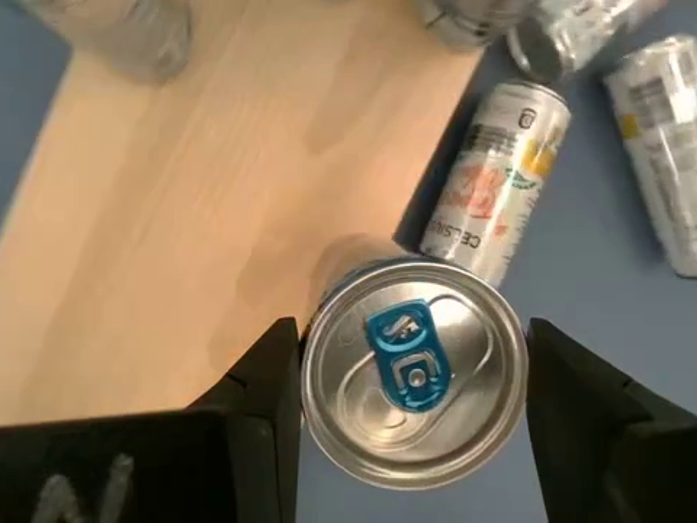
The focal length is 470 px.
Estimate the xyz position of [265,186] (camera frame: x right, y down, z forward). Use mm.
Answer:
(-47, -43, 270)

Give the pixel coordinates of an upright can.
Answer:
(410, 381)

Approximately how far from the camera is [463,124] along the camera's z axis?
12.30 inches

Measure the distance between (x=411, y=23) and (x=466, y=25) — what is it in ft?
0.121

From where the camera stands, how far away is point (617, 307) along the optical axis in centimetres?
35.3

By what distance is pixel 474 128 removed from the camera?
0.919 feet

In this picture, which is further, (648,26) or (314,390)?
(648,26)

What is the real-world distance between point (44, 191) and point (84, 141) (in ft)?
0.112

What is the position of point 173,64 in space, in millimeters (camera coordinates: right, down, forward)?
(-90, -102, 247)

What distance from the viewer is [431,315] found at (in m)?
0.102

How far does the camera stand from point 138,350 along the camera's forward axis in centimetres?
27.5

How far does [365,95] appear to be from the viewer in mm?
268

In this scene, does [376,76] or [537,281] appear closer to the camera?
[376,76]

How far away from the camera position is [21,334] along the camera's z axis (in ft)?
0.873

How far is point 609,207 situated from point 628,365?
0.131 meters

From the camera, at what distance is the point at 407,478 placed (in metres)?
0.102

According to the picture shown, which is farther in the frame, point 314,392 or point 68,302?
point 68,302

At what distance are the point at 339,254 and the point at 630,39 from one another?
0.829 ft
